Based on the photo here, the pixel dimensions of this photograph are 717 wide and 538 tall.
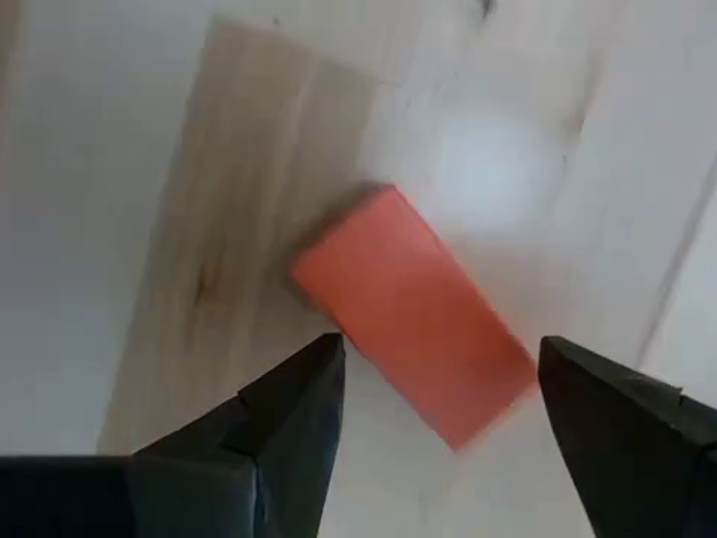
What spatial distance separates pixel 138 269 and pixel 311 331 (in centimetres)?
4.1

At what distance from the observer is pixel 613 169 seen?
0.384ft

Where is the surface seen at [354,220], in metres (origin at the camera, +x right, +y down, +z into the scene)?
(0.000, -0.010, 0.102)

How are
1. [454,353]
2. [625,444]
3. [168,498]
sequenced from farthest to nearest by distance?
1. [454,353]
2. [625,444]
3. [168,498]

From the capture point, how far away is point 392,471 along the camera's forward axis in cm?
12.6

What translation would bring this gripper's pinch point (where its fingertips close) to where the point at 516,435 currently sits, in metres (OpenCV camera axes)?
(0.023, 0.026, 0.020)

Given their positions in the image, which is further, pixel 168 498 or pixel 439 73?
pixel 439 73

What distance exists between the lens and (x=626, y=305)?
12.4 centimetres

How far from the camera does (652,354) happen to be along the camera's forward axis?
0.417ft

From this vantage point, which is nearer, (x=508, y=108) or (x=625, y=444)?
(x=625, y=444)

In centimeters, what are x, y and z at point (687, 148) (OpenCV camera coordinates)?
(8.6, -3.2, 11.8)

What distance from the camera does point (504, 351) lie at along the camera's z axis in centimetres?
10.5

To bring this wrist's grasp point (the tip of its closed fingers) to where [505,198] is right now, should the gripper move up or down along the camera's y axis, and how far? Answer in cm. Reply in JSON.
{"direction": "up", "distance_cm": 3.7}

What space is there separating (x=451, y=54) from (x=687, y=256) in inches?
3.29

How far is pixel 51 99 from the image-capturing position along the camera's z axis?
104mm

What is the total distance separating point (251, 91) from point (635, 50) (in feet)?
0.304

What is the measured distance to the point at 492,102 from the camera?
0.366 feet

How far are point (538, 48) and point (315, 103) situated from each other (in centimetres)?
5.4

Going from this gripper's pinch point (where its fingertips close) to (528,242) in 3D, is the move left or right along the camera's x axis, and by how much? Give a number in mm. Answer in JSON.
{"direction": "right", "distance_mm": 22}

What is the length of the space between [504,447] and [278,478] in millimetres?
82

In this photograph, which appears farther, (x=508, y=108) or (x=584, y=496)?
(x=508, y=108)

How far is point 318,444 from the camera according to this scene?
0.085 metres

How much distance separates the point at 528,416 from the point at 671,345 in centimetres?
4.6

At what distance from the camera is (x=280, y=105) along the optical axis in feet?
0.354

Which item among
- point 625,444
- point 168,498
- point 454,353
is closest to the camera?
point 168,498

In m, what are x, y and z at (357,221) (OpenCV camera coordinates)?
(0.000, -0.010, 0.102)

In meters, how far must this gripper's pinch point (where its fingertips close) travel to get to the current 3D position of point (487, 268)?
0.025
